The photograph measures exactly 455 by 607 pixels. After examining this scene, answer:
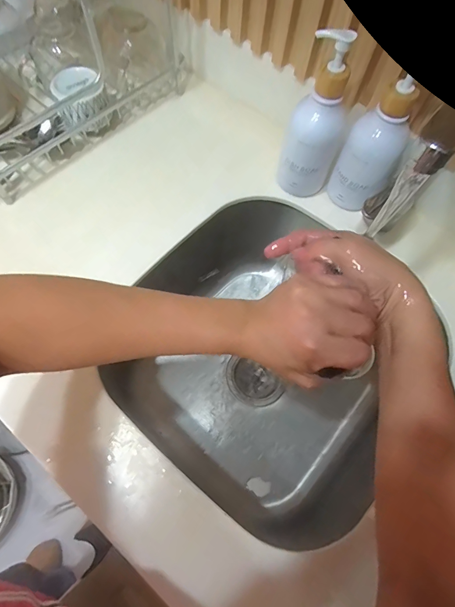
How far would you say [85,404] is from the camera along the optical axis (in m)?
0.397

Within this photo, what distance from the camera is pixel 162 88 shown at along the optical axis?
22.96 inches

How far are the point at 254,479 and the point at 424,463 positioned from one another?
37.0 cm

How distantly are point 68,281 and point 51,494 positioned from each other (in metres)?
1.082

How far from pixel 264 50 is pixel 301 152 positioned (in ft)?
0.614

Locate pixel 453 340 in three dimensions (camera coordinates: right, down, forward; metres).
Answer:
(0.296, 0.048, 0.456)

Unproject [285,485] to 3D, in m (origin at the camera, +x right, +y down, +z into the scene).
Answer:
(0.090, 0.285, 0.544)

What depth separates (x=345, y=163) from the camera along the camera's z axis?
0.470m

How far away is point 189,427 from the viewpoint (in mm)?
579

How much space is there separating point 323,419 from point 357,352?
15.01 inches

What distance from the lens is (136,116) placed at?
0.588 meters

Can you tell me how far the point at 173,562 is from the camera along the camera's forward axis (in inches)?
13.59

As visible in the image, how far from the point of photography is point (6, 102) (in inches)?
21.43

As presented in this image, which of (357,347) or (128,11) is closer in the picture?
(357,347)

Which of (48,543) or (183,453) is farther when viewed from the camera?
(48,543)

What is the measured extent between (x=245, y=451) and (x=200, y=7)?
2.283 feet

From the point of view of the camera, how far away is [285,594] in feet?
1.096

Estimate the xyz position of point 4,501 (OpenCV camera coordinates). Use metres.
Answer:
(-0.643, 0.572, 1.001)

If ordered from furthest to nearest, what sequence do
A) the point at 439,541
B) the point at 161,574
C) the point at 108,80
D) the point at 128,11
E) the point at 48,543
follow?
the point at 48,543 > the point at 108,80 > the point at 128,11 > the point at 161,574 > the point at 439,541

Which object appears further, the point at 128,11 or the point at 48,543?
the point at 48,543

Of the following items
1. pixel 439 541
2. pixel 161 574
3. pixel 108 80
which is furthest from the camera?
pixel 108 80

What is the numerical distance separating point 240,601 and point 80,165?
0.597 meters

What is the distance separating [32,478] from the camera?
107.1cm
